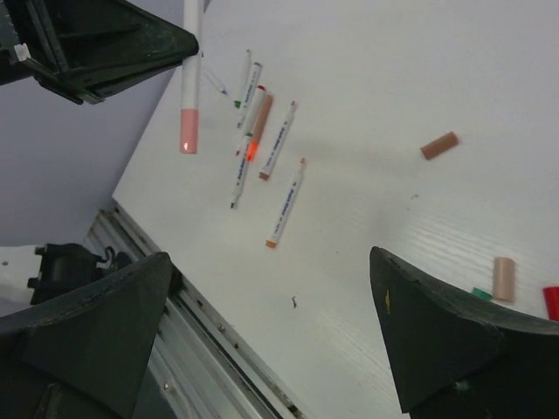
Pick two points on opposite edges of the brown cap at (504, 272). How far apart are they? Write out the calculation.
Real size ≈ 3.0 cm
Edge pixels: (503, 300), (505, 257)
Size in the image = √((505 − 503)² + (300 − 257)²) = 43 px
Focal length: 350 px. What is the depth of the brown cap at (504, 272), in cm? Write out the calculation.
Distance = focal length × real size / size in the image = 350 × 3.0 / 43 = 24.4 cm
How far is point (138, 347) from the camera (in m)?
0.115
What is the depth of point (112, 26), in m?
0.218
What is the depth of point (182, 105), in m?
0.232
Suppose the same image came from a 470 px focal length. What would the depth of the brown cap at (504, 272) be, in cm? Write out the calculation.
Distance = focal length × real size / size in the image = 470 × 3.0 / 43 = 32.8 cm
